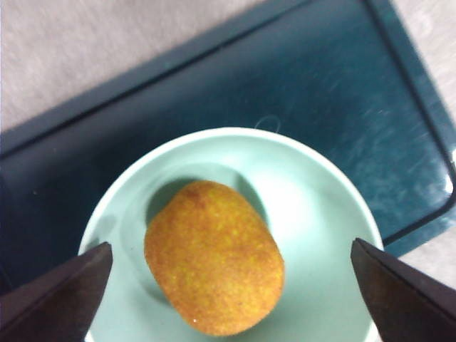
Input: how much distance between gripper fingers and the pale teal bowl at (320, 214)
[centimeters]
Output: Roughly 6.1 cm.
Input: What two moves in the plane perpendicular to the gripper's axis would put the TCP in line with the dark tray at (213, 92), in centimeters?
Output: Left 1.3 cm / up 4.8 cm.
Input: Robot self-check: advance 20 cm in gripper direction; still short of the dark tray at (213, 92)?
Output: No.
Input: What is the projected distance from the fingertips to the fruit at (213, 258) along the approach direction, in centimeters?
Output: Roughly 1.5 cm.
